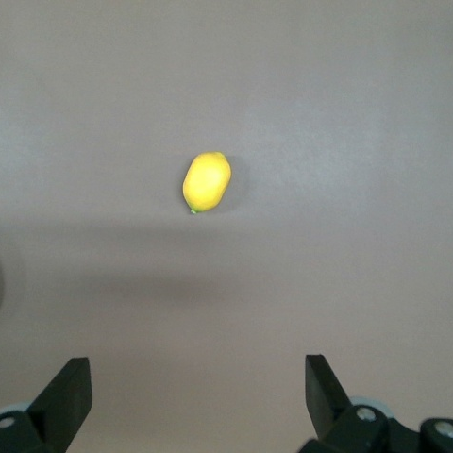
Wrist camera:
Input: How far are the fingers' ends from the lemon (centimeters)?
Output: 33.9 centimetres
